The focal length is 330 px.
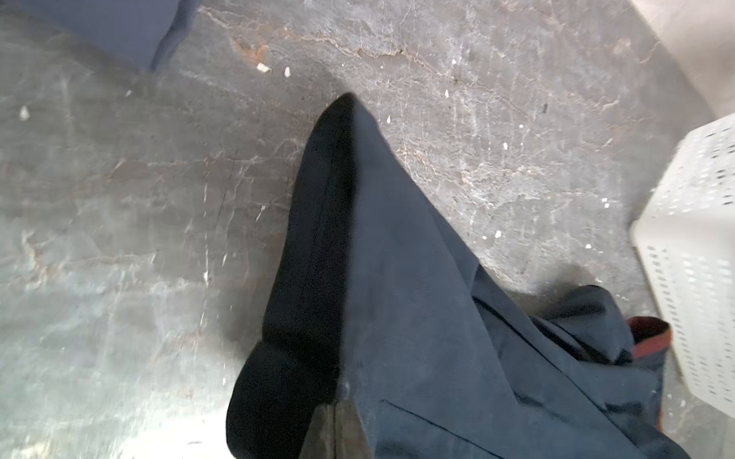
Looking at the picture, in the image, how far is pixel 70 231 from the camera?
0.14 m

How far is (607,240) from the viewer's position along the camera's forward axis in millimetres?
386

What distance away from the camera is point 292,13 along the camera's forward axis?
7.70 inches

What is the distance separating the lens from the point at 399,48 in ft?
0.78

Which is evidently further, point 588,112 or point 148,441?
point 588,112

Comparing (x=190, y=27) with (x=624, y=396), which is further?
(x=624, y=396)

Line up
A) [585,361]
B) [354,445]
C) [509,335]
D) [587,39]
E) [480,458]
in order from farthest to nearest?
1. [587,39]
2. [585,361]
3. [509,335]
4. [480,458]
5. [354,445]

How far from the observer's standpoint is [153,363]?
153 millimetres

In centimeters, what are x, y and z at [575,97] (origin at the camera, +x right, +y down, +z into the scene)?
(20.2, -12.0, 35.3)

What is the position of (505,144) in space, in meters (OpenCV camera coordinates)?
(0.114, -0.066, 0.295)

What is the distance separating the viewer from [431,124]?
0.828ft

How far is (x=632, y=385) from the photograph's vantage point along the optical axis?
295 millimetres

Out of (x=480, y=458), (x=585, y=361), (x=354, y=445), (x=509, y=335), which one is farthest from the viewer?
(x=585, y=361)

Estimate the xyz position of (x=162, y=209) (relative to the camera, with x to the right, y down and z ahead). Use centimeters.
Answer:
(-10.3, -0.9, 15.7)

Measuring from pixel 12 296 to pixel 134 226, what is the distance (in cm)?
5.3

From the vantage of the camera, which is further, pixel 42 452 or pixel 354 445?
pixel 42 452

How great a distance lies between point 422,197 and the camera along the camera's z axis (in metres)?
0.21

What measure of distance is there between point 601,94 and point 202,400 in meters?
0.45

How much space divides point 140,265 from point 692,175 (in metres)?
0.52

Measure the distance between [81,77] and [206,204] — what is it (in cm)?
7.4

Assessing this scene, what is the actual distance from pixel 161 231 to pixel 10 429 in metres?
0.10

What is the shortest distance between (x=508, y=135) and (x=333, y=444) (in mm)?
284

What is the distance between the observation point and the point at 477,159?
10.93 inches
